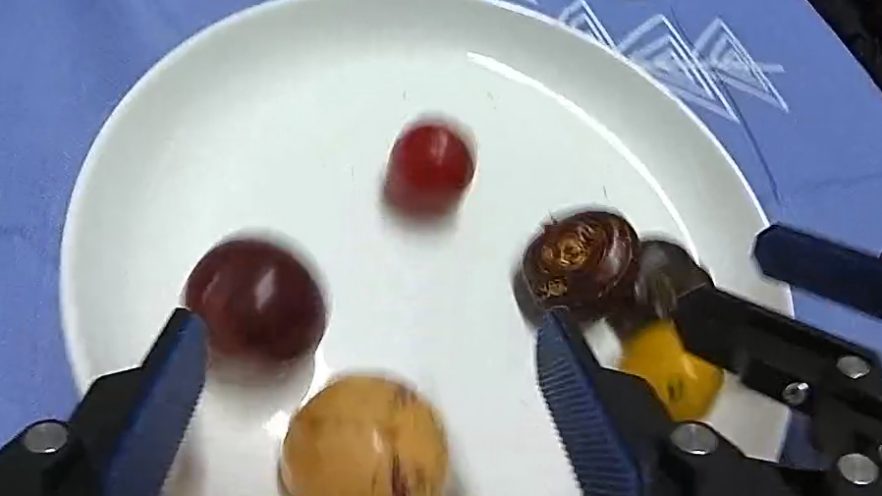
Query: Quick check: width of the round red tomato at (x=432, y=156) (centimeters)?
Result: 2.9 centimeters.
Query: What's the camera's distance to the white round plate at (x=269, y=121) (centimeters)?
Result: 23.7 centimeters.
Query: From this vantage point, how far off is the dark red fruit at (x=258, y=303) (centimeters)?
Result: 15.1 centimeters.
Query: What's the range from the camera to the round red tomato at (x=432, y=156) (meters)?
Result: 0.203 meters.
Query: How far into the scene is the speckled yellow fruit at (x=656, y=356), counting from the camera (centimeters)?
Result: 16.3 centimeters.
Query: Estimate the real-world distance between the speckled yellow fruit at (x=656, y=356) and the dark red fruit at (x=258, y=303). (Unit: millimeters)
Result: 118 millimeters.
